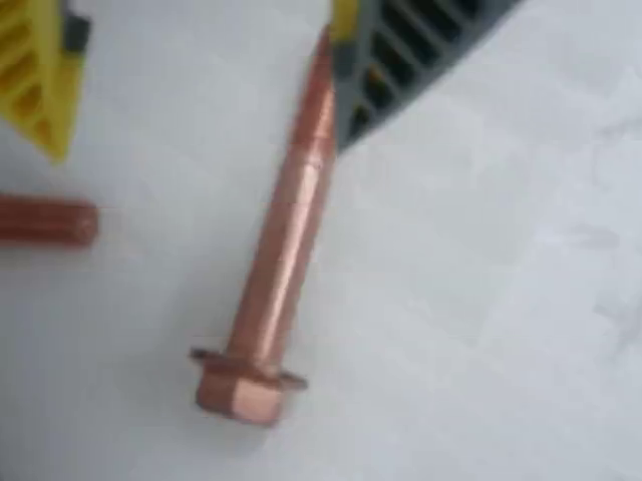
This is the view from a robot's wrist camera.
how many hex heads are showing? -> there's just one hex head showing.
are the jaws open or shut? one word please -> open
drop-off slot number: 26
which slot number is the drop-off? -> slot 26
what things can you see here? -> a copper-coloured bolt, the end of a copper-coloured rod, yellow and grey ribbed gripper fingers, and a white surface.
the depth at the copper bolt located at 280,272? No need to be exact. Reply in plain English. -> The copper bolt located at 280,272 lies at roughly 18 centimetres from the camera.
Depth to the spot located at 501,300, please. No need to be exact. Reply in plain English. -> The image puts the spot located at 501,300 at a depth of 19 centimetres.
